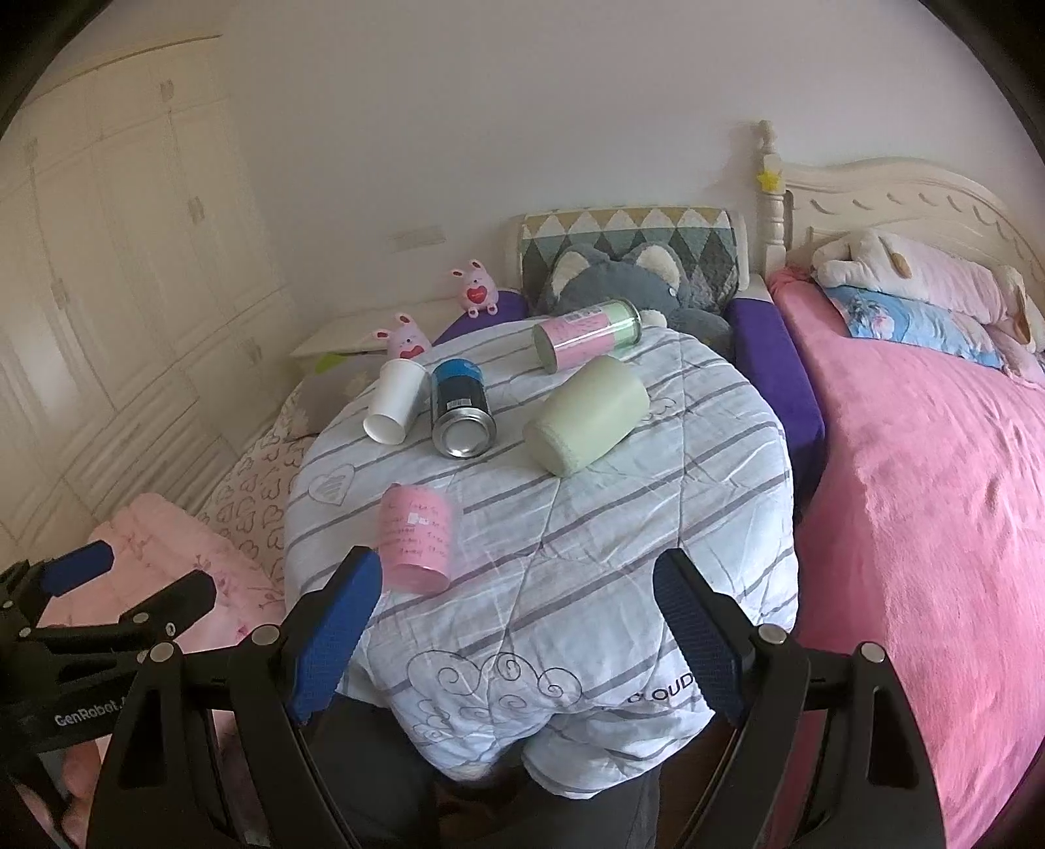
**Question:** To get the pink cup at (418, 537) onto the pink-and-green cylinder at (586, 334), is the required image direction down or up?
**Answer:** up

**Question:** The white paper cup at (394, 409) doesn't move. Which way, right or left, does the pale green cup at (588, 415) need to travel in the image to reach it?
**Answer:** left

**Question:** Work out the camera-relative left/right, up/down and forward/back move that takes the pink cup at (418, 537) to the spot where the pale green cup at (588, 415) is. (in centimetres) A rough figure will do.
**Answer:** right 13, up 9 and forward 6

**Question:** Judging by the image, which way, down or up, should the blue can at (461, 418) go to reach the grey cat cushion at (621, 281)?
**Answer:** up

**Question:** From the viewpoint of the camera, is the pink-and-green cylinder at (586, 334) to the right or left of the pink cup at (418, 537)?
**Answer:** right

